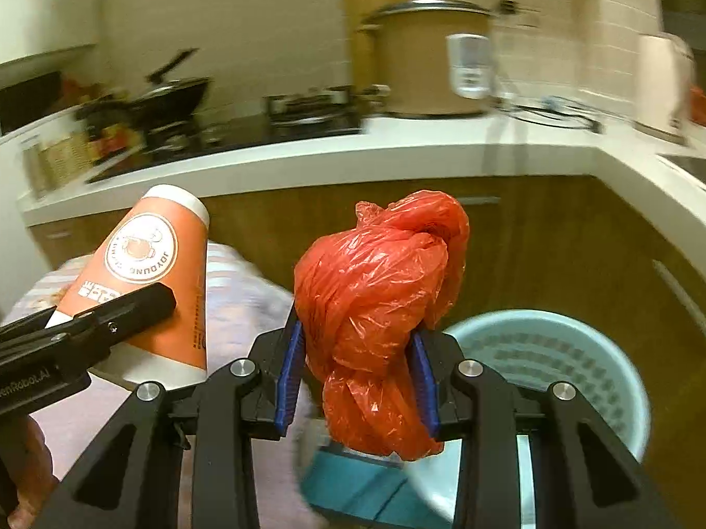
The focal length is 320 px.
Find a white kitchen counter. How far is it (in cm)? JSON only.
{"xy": [410, 148], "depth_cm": 43.0}
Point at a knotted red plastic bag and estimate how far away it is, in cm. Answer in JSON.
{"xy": [377, 309], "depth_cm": 9.1}
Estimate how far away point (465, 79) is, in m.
0.51
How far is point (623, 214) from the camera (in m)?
0.35
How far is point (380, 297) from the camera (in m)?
0.09
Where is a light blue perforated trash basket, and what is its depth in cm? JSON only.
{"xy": [580, 361], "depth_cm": 30.3}
